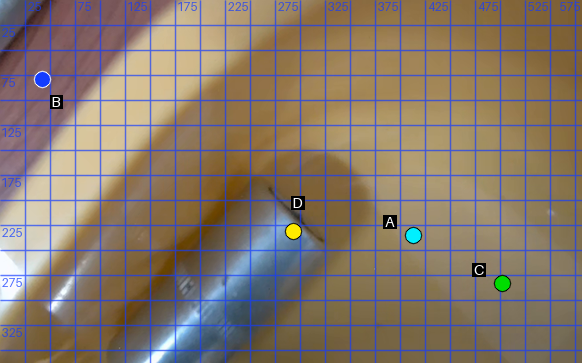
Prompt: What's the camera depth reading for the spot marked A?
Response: 0.095 m

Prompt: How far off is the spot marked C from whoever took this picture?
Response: 0.096 m

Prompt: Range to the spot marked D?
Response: 0.080 m

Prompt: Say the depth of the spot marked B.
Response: 0.093 m

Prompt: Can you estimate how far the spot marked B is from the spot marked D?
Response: 0.064 m

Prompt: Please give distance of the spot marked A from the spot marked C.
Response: 0.019 m

